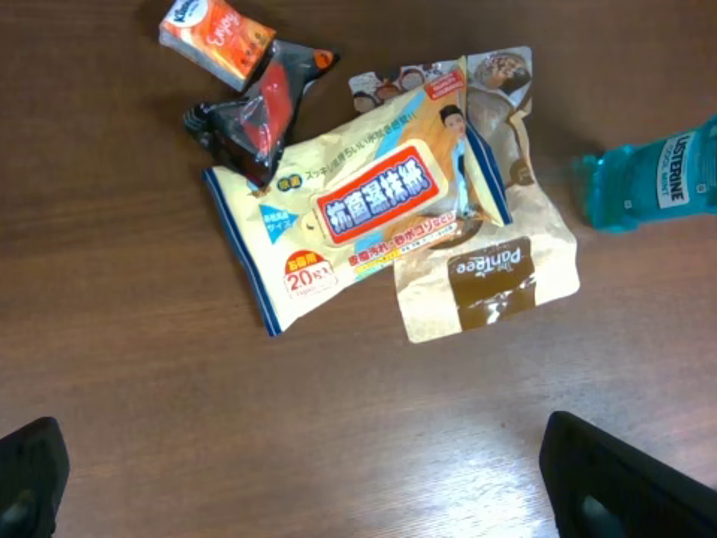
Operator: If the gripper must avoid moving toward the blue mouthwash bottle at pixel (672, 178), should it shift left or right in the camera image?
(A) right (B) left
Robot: (B) left
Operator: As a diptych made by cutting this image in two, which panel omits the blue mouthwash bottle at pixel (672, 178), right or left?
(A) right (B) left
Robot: (B) left
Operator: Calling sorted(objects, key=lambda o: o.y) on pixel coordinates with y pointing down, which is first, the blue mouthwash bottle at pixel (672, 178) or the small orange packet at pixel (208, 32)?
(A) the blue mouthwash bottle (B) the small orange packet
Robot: (B) the small orange packet
